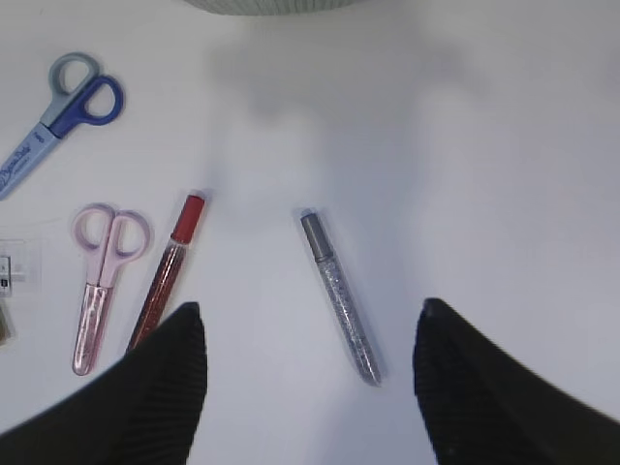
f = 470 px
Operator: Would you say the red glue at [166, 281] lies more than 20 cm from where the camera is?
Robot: yep
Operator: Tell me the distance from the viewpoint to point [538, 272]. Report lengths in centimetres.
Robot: around 33.3 cm
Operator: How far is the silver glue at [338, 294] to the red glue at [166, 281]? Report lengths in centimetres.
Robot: around 12.0 cm
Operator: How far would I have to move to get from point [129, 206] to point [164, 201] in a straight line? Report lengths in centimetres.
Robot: around 2.5 cm
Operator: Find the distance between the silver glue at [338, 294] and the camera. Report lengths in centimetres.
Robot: around 32.8 cm
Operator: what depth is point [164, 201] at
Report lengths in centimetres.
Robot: around 33.7 cm
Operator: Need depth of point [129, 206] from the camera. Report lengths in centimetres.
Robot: around 33.8 cm
